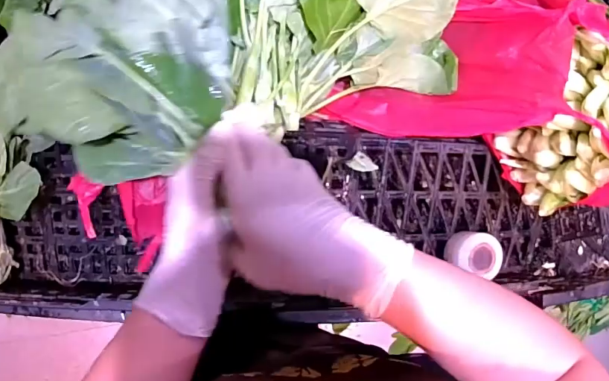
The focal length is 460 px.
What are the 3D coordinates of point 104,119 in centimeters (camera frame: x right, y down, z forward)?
(-13.6, -4.9, 28.9)

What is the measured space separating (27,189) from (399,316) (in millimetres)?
363

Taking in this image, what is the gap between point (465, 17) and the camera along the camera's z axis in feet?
1.65

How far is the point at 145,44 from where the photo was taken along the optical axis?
1.032 ft

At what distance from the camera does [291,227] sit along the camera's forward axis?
28.4cm

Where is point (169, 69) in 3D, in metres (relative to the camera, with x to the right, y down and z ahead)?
(-0.099, -0.090, 0.320)

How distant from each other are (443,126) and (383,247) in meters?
0.27

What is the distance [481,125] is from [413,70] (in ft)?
0.37

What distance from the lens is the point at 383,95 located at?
557 mm

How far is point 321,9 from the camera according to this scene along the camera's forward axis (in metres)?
0.46

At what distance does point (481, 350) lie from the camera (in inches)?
10.45

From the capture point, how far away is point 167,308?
31.5cm

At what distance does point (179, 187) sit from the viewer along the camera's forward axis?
12.88 inches

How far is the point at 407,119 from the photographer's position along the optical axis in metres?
0.52

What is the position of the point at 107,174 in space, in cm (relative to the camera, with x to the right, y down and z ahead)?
(-14.6, -1.2, 31.8)

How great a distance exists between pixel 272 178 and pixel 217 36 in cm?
13.0
